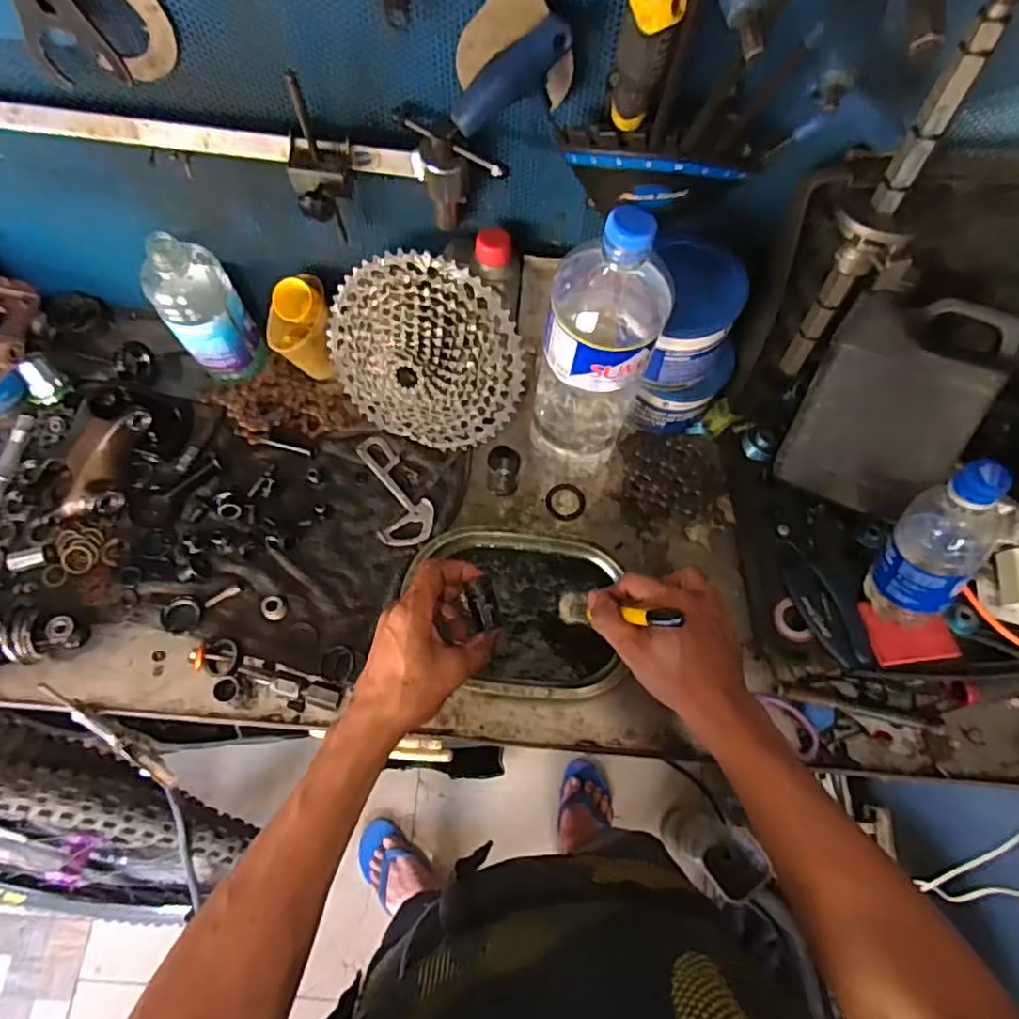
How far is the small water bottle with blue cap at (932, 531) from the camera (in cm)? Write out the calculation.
Edge pixels: (1000, 463), (885, 617)
Physical size ~ 15.1 cm
Apparent size = sqrt((1000 - 885)**2 + (617 - 463)**2) = 192 px
Focal length ~ 630 px
Depth = focal length * physical size / apparent size = 630 * 15.1 / 192 = 49.5 cm
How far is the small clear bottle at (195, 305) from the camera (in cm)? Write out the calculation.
Edge pixels: (153, 232), (250, 376)
Physical size ~ 17.1 cm
Apparent size = sqrt((250 - 153)**2 + (376 - 232)**2) = 174 px
Depth = focal length * physical size / apparent size = 630 * 17.1 / 174 = 61.9 cm
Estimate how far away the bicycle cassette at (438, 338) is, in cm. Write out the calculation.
Edge pixels: (328, 349), (524, 351)
Physical size ~ 18.6 cm
Apparent size = sqrt((524 - 328)**2 + (351 - 349)**2) = 196 px
Depth = focal length * physical size / apparent size = 630 * 18.6 / 196 = 59.8 cm
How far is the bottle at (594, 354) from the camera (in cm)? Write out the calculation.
Edge pixels: (647, 212), (547, 453)
Physical size ~ 22.2 cm
Apparent size = sqrt((647 - 547)**2 + (453 - 212)**2) = 261 px
Depth = focal length * physical size / apparent size = 630 * 22.2 / 261 = 53.6 cm
